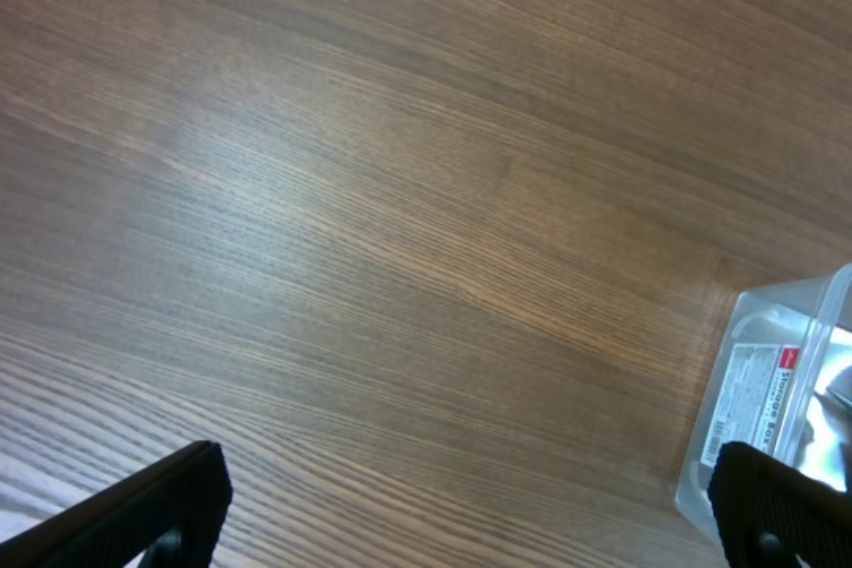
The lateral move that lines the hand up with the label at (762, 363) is 16.9cm right.
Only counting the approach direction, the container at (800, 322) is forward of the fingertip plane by 17.1cm.
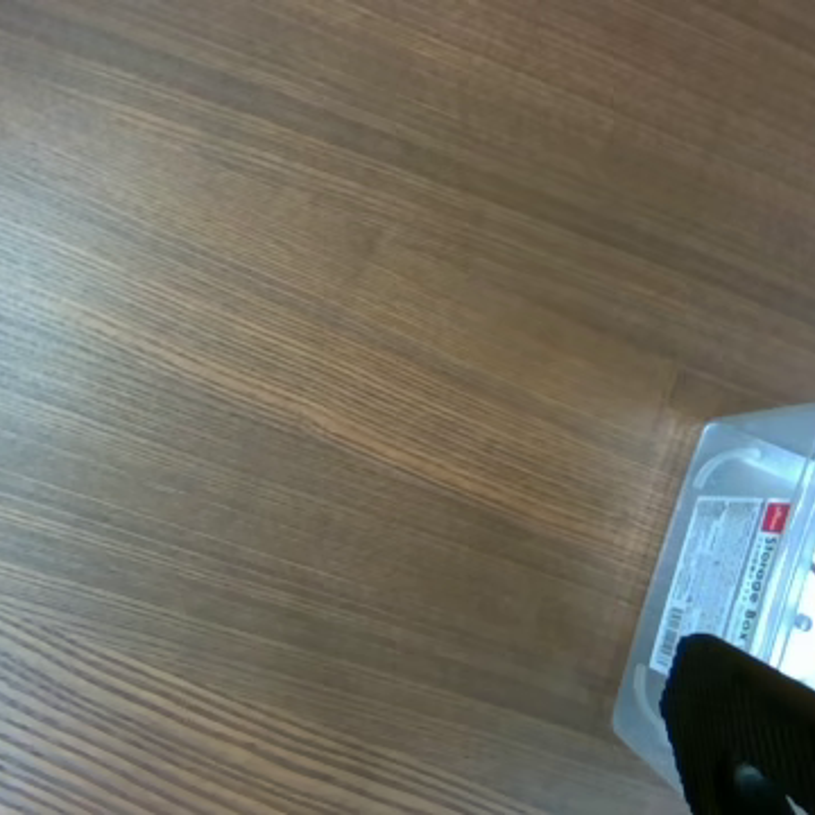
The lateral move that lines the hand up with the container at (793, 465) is 17.9cm right.
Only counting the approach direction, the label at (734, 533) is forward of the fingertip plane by 17.7cm.
